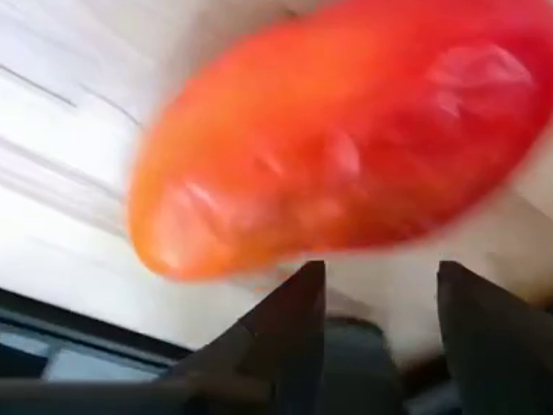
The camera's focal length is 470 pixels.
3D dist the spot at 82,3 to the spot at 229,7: 4 centimetres
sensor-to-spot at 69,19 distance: 13 centimetres
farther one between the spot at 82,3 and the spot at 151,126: The spot at 151,126
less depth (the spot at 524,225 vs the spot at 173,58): The spot at 173,58
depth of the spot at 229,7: 12 centimetres
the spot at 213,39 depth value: 13 centimetres
